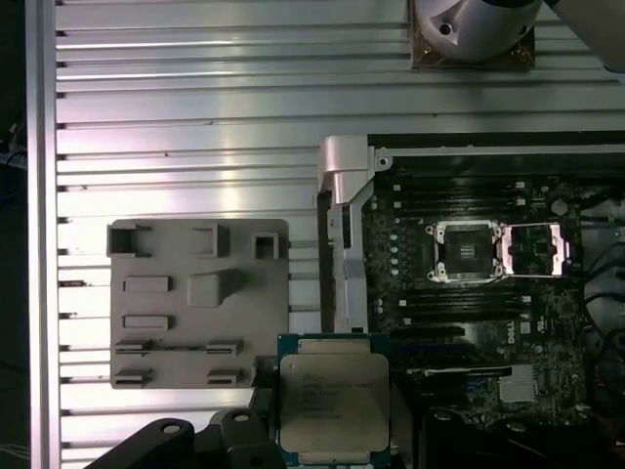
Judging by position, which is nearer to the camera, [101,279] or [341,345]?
[341,345]

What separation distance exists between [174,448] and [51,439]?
0.508 metres

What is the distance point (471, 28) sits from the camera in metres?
0.443

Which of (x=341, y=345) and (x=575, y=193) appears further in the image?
(x=575, y=193)

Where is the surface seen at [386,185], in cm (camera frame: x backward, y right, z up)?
(-47.0, 9.1, 6.7)

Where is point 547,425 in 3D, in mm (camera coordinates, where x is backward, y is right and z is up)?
(-467, 289, -226)

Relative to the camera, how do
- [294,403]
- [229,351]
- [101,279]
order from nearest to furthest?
[294,403], [229,351], [101,279]

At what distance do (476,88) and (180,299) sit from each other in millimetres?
461

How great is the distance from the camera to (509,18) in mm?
418

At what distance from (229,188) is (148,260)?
0.437 ft

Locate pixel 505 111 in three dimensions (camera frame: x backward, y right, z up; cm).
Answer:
(-49.6, 25.2, 16.6)

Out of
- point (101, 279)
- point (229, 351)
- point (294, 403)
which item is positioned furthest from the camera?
point (101, 279)

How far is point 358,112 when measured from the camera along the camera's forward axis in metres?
0.492

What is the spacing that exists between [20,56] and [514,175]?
1.578m

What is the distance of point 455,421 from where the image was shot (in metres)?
0.112

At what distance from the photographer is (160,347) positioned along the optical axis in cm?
47.1

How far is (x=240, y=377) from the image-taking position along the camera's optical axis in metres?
0.466

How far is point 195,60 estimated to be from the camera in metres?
0.491

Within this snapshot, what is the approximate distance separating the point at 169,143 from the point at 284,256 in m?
0.204

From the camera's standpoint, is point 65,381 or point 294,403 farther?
point 65,381

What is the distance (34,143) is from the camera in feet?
1.581

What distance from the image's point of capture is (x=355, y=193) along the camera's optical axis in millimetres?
322

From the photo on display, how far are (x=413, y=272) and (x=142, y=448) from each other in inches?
16.12
